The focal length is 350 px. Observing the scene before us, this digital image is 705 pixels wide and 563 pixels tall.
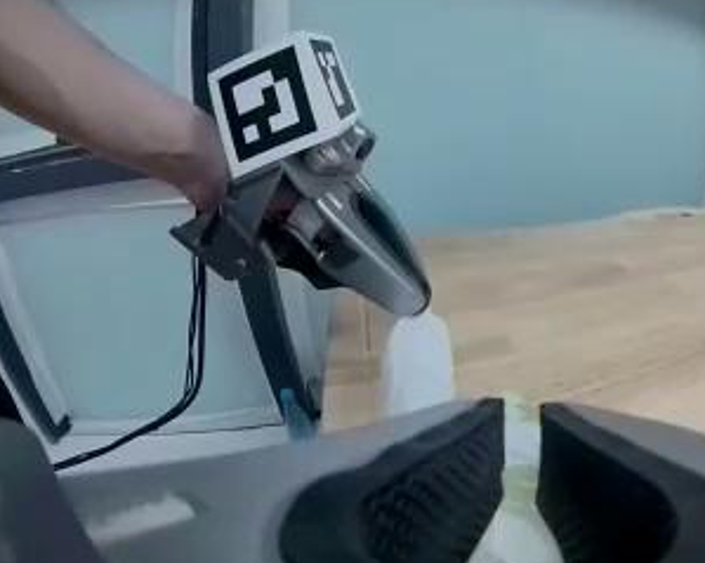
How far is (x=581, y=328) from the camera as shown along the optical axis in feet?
0.97

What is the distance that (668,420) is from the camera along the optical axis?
0.18 metres

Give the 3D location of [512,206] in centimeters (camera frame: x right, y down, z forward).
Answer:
(43.7, -21.1, 91.6)

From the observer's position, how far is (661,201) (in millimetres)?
902

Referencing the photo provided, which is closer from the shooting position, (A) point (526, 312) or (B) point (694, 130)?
(A) point (526, 312)

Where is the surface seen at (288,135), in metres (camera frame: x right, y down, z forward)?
(-0.038, -0.077, 0.195)

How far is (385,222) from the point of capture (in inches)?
10.85

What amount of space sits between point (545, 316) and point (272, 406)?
105.9 cm

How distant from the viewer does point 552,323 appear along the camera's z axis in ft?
1.03

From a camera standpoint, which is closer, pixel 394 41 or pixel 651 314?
pixel 651 314

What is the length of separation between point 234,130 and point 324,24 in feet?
2.38

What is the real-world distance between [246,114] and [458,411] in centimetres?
18.5

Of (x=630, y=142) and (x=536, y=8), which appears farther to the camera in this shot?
(x=630, y=142)

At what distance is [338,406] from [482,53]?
0.86 meters

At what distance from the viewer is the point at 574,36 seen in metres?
0.69

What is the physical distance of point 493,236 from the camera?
0.56 meters

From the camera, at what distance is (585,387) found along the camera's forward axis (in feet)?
0.76

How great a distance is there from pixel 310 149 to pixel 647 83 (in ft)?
3.79

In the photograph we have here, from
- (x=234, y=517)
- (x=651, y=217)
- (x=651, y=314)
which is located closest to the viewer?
(x=234, y=517)

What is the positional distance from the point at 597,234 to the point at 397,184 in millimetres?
523

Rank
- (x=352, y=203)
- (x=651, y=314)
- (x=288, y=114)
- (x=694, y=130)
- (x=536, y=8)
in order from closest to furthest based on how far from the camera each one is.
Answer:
(x=288, y=114) < (x=352, y=203) < (x=651, y=314) < (x=536, y=8) < (x=694, y=130)

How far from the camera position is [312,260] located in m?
0.29

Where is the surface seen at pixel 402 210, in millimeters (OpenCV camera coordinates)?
(122, -182, 926)
